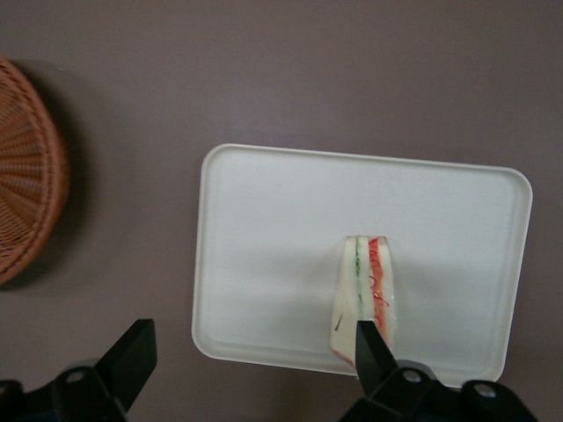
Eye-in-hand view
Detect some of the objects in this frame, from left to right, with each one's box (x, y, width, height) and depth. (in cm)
brown wicker basket: [0, 56, 69, 228]; 41.0 cm
white tray: [192, 144, 340, 242]; 41.0 cm
sandwich: [330, 236, 65, 131]; 39.9 cm

